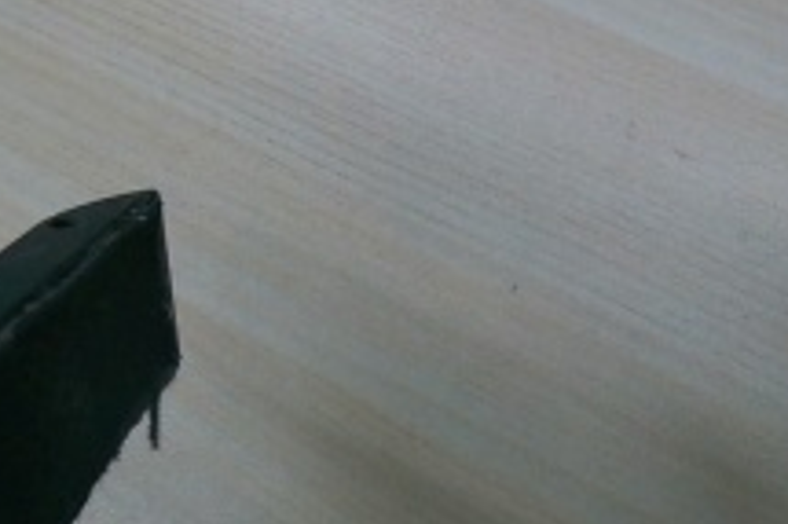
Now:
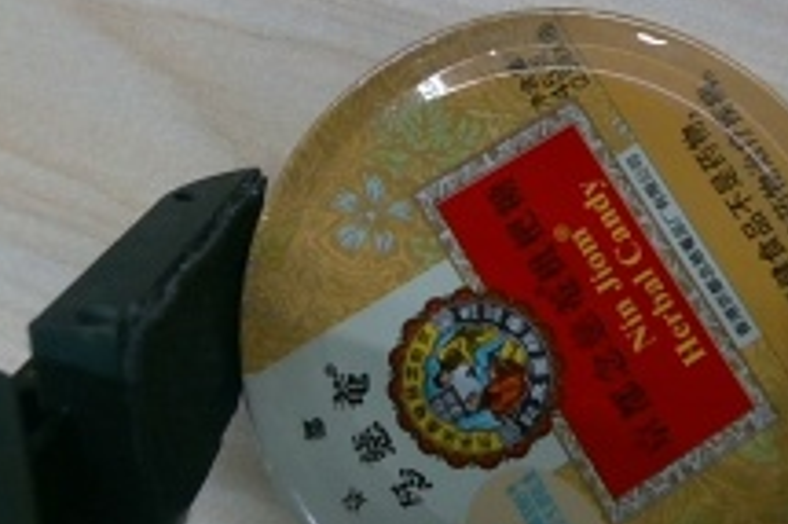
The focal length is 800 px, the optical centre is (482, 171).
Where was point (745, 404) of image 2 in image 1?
out of view
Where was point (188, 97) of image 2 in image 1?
out of view
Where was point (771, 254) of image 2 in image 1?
out of view
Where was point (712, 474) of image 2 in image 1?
out of view
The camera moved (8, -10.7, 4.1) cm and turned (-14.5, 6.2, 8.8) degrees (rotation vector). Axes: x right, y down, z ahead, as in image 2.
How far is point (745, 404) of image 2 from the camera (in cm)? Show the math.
In image 1: out of view, so can't triangulate
Estimated depth ~ 7.5 cm
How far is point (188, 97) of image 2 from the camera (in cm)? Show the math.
In image 1: out of view, so can't triangulate
Estimated depth ~ 11.3 cm
